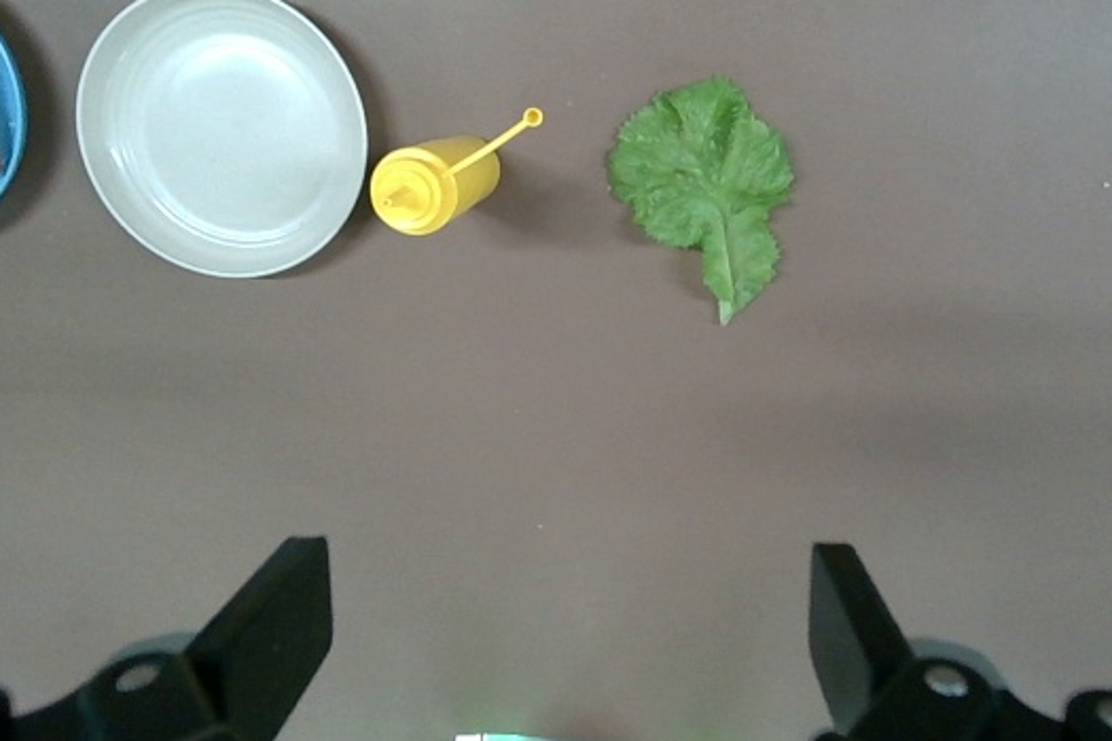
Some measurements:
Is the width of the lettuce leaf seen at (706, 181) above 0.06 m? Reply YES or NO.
YES
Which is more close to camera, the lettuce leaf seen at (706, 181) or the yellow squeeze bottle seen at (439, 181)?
the yellow squeeze bottle
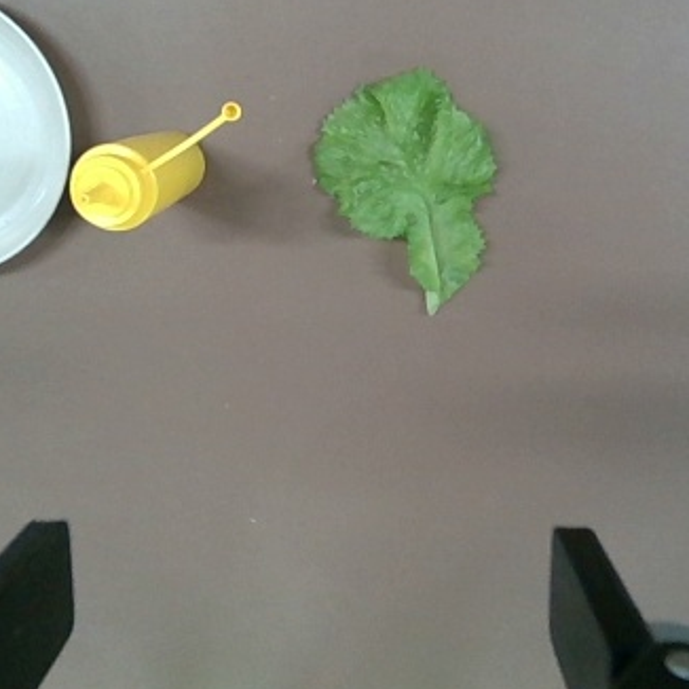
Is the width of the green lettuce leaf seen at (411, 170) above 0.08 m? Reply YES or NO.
YES
